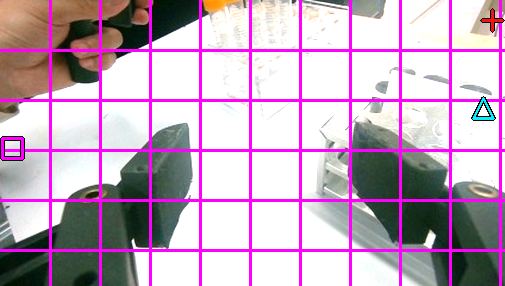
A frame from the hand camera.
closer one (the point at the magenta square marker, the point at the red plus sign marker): The point at the magenta square marker.
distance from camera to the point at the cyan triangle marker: 15.6 cm.
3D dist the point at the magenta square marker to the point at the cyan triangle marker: 46.1 cm.
